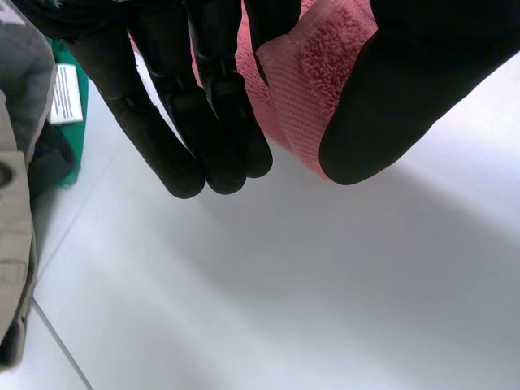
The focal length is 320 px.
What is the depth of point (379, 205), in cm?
19.2
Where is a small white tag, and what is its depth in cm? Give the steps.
Pixel: (66, 111)
Edge pixels: (58, 64), (66, 123)
Size in pixels = sqrt((66 - 58)^2 + (123 - 64)^2) = 60 px
True size: about 4.6 cm
Distance = focal length * true size / size in pixels = 320 * 4.6 / 60 = 24.5 cm
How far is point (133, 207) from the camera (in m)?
0.23
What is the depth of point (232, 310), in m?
0.21
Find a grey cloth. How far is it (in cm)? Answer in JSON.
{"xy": [28, 69], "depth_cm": 22.5}
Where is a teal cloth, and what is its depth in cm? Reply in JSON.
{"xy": [73, 132], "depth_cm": 24.5}
